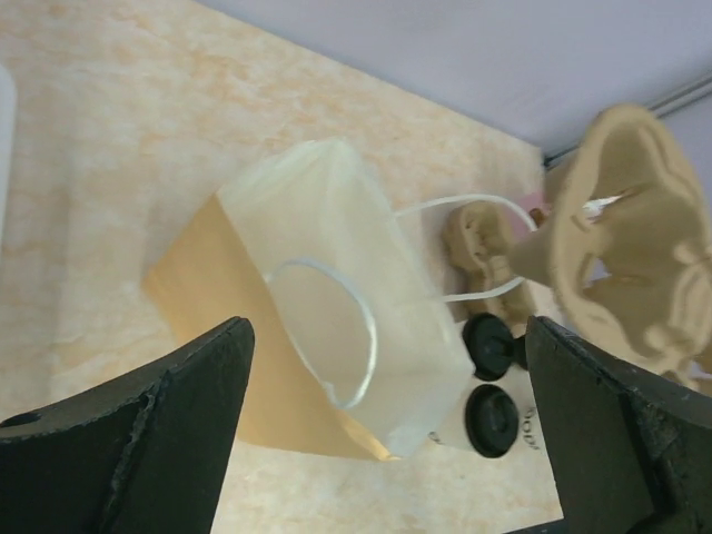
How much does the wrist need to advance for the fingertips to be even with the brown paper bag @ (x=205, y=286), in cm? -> approx. 14.8 cm
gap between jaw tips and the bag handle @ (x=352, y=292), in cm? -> approx. 26.2 cm
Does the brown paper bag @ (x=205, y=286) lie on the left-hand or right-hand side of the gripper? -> left
